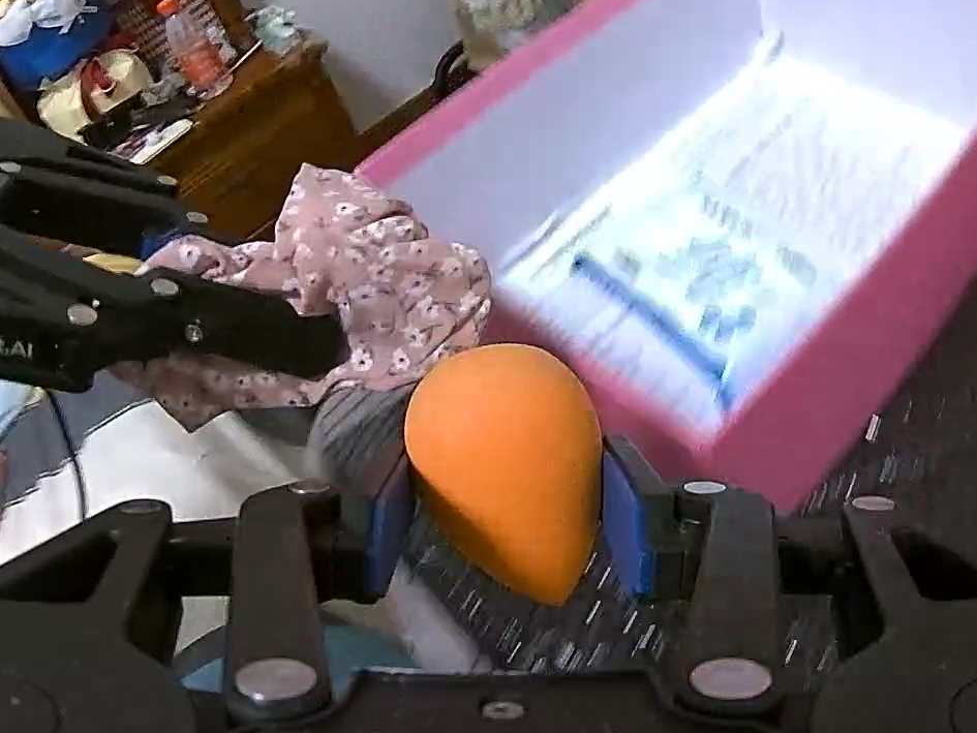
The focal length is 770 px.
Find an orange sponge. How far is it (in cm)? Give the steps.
Location: (498, 427)
Edge pixels: (499, 579), (505, 344)
Span in pixels = sqrt((505 - 499)^2 + (579 - 344)^2) = 235 px
Actual span: about 4.3 cm
Distance = focal length * actual span / span in pixels = 770 * 4.3 / 235 = 14.1 cm
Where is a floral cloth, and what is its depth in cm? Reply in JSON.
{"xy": [348, 250], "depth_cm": 19.2}
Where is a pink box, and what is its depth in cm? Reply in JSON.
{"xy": [957, 35], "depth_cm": 33.3}
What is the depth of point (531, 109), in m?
0.373
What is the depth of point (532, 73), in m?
0.365
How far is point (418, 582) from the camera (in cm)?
30.6
